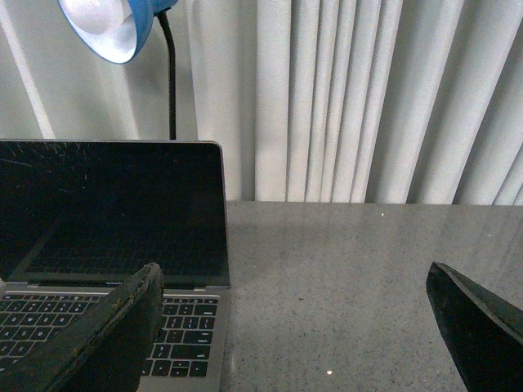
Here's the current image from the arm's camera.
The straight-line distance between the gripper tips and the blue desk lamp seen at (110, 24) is 14.3 in.
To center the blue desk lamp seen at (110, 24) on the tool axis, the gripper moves 6.7 in left and 2.3 in up.
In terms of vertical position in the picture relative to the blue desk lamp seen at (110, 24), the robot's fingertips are further down.
